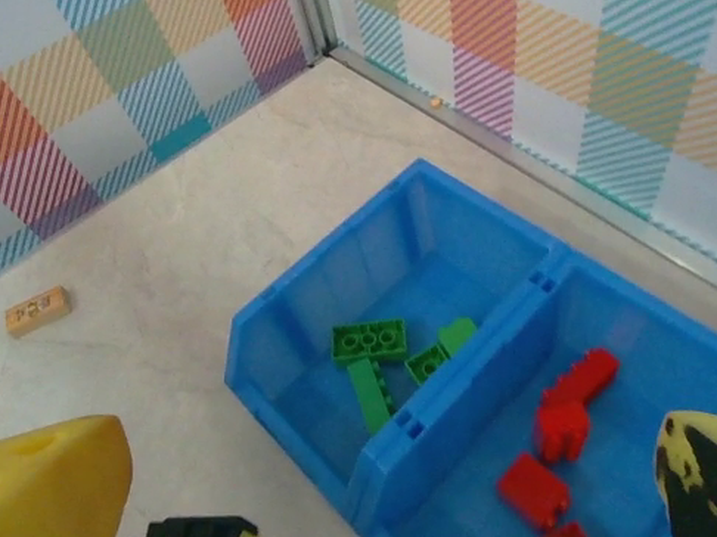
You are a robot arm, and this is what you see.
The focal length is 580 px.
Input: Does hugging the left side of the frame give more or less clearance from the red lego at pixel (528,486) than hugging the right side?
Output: more
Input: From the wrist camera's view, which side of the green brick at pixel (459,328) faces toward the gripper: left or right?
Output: left
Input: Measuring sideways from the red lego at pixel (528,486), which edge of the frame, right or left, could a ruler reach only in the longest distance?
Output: left
